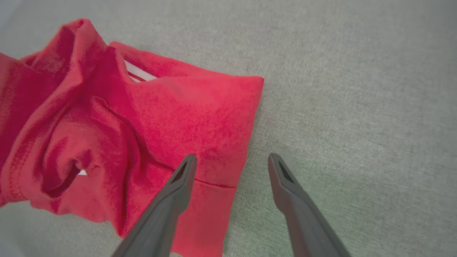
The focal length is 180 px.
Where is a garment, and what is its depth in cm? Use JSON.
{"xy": [102, 130], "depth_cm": 14.5}
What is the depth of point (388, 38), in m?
0.178
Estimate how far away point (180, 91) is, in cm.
14.9
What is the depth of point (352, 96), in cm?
16.1
